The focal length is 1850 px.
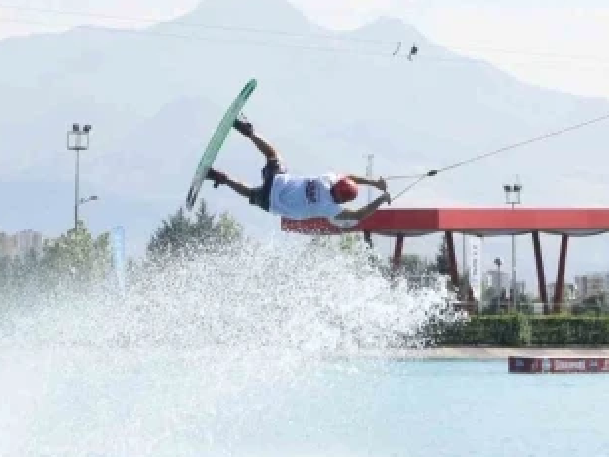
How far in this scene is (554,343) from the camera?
77.7 meters

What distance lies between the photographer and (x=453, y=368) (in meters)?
69.3

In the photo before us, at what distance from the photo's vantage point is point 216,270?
7537 centimetres

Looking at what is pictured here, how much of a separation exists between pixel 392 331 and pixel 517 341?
5.53 meters

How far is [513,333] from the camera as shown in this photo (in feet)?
252

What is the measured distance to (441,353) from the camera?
240ft

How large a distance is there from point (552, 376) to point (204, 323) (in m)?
24.4

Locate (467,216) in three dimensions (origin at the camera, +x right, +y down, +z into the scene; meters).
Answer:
(7.04, -0.52, 80.64)

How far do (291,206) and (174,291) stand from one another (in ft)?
67.0

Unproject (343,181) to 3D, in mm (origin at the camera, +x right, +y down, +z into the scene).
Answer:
(503, -623, 24323)

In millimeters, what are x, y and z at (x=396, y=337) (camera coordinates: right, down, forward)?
(3730, 4428, 75886)

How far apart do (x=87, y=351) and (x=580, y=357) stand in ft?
100

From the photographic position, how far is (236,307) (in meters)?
44.1

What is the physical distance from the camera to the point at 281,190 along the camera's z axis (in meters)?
24.9

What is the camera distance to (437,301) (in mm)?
79124

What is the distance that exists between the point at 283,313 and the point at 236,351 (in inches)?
651

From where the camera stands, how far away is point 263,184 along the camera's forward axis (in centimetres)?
2508

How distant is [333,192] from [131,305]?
22960 mm
